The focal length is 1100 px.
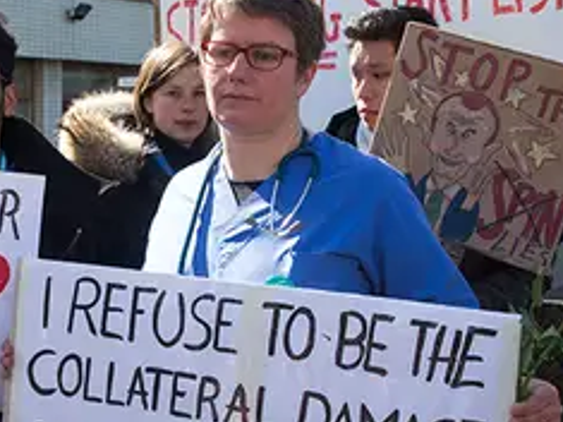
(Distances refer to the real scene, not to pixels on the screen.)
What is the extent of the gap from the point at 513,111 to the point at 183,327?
1364 mm

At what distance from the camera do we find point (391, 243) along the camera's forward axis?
85.8 inches

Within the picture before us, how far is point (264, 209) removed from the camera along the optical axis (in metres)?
2.25

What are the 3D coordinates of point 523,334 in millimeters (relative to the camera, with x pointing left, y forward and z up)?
(-454, 2221, -237)

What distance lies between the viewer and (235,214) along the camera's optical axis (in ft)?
7.53

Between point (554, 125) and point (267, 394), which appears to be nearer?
point (267, 394)

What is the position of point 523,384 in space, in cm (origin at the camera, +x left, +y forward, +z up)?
(-43, 208, -31)

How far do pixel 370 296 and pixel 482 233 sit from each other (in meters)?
1.11

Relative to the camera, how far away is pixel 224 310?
2.17 meters

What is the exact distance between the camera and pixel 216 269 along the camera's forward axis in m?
2.29

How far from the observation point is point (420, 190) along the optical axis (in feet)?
10.2

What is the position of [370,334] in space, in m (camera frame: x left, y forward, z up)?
(-0.16, 2.08, -0.23)

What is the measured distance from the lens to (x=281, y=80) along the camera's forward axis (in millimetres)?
2219

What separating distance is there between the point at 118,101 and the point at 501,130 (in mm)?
1259

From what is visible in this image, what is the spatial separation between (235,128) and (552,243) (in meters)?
1.30

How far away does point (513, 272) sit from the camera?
340 centimetres

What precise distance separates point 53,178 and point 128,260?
285mm

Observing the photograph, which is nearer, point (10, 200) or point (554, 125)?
point (10, 200)

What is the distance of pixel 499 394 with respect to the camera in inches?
79.7

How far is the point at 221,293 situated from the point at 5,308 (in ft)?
1.94

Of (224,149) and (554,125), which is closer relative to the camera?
(224,149)
